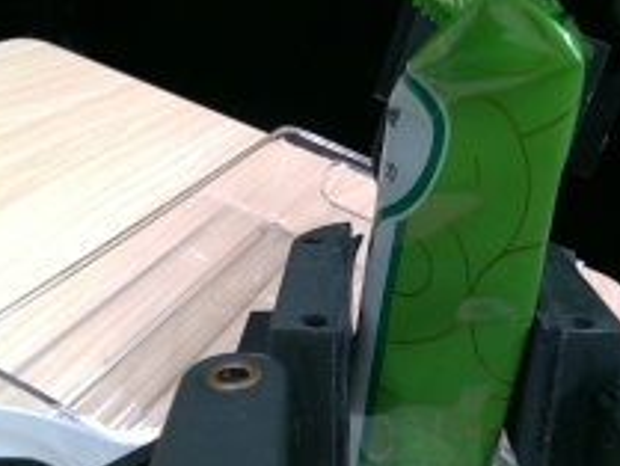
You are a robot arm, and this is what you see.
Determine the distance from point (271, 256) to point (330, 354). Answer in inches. 14.4 in.
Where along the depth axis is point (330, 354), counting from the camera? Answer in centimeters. 8.1 cm.
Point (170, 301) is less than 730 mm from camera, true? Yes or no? Yes.
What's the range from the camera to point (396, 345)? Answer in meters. 0.087 m.
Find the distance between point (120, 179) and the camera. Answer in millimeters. 483 mm.
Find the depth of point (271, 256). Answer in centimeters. 44.5 cm.
